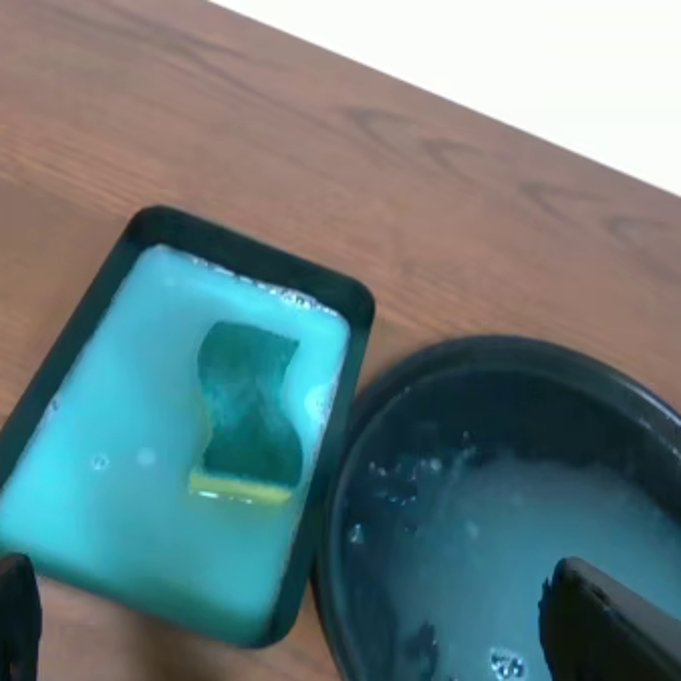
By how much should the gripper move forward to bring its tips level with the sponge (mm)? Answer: 262 mm in the pointing direction.
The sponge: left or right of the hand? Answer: My answer: left.
